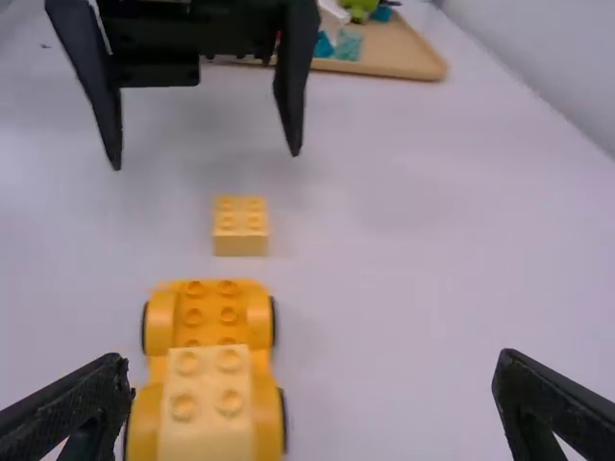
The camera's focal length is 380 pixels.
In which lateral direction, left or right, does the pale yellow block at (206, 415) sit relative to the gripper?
Left
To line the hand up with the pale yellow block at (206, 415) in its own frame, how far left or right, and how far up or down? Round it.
Left by 0.04 m, down by 0.04 m
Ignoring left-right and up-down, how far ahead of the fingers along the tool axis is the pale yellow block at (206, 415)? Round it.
~0.02 m
